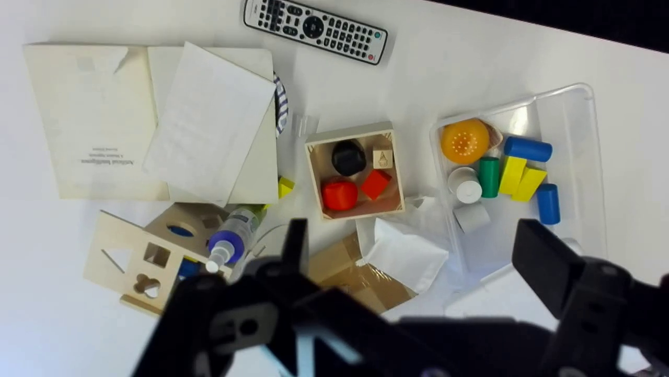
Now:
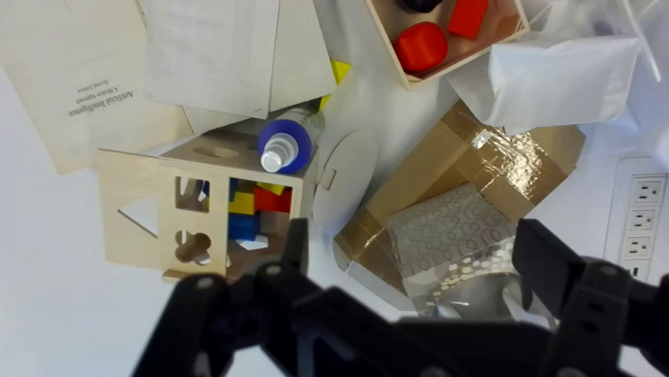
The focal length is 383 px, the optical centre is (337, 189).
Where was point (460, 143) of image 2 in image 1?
[348, 260]
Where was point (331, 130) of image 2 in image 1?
[269, 220]
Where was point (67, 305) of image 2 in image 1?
[32, 282]
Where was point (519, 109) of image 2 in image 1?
[383, 259]
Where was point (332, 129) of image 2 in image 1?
[270, 219]
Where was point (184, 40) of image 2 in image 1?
[181, 142]
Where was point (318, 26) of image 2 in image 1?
[276, 160]
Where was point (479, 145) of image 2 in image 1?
[359, 265]
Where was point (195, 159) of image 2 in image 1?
[166, 238]
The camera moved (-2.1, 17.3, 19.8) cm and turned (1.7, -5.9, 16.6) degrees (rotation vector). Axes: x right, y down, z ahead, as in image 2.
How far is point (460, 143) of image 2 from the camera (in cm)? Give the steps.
In image 1: (348, 260)
Lens distortion: small
With the camera's turn undone = (348, 260) rotated by (-1.7, 5.9, -16.6) degrees = (409, 261)
Parallax in y = 261 - 143 = 118 px
Pixels from centre = 261 - 189 = 72 px
Depth = (focal length × move down - pixels from centre × move ahead) / parallax = (383 × 17.3 - 72 × 19.8) / 118 = (6625.9 - 1425.6) / 118 = 5200.3 / 118 = 44.1 cm
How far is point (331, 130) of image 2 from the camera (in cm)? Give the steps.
In image 1: (269, 220)
Lens distortion: small
With the camera's turn undone = (269, 220) rotated by (-1.7, 5.9, -16.6) degrees = (322, 243)
Parallax in y = 243 - 130 = 113 px
Pixels from centre = 243 - 189 = 54 px
Depth = (focal length × move down - pixels from centre × move ahead) / parallax = (383 × 17.3 - 54 × 19.8) / 113 = (6625.9 - 1069.2) / 113 = 5556.7 / 113 = 49.2 cm
